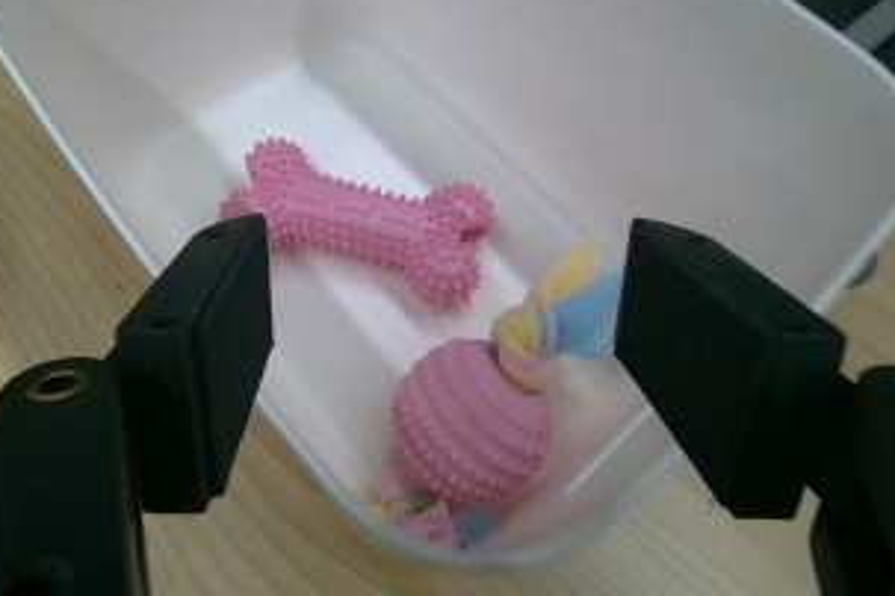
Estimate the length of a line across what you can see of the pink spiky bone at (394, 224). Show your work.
Real size ≈ 10.2 cm
Edge pixels: (251, 175), (474, 252)
Apparent size = √((474 - 251)² + (252 - 175)²) = 236 px
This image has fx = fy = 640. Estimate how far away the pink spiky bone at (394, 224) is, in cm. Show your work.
Depth = focal length × real size / apparent size = 640 × 10.2 / 236 = 27.7 cm
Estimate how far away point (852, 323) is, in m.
0.297
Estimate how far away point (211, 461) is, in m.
0.077
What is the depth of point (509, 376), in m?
0.231
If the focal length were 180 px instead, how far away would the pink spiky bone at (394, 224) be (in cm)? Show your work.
Depth = focal length × real size / apparent size = 180 × 10.2 / 236 = 7.8 cm
